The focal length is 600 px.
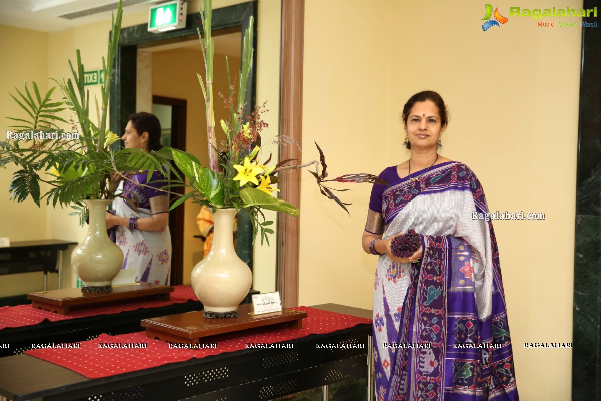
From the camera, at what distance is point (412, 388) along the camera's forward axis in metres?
1.96

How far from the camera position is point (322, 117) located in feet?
9.87

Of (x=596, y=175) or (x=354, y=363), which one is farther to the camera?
(x=596, y=175)

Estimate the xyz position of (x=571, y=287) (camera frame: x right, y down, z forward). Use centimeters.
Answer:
(128, 41, 283)

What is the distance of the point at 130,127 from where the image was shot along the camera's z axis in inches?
91.1

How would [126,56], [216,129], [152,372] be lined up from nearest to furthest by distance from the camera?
[152,372] → [216,129] → [126,56]

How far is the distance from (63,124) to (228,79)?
61 cm

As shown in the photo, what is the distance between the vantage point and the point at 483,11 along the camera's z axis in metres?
3.15

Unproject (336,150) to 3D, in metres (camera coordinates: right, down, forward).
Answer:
(0.19, -0.26, 3.10)

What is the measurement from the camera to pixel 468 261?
2014 mm

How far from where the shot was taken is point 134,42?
2348 millimetres

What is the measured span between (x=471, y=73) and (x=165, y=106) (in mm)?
1679

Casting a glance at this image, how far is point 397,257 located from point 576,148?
4.45 ft

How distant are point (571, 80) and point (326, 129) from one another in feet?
3.90

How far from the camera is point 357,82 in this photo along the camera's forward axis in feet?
10.6

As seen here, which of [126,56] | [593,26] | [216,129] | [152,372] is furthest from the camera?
[593,26]

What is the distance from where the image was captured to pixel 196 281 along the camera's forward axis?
178cm

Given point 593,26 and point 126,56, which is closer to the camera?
point 126,56

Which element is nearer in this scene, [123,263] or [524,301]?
[123,263]

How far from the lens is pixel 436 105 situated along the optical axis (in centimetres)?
216

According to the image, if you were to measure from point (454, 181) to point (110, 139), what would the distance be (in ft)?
4.08

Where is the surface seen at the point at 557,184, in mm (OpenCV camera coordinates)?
(1237, -76, 2875)

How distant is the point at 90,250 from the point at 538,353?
2150 millimetres
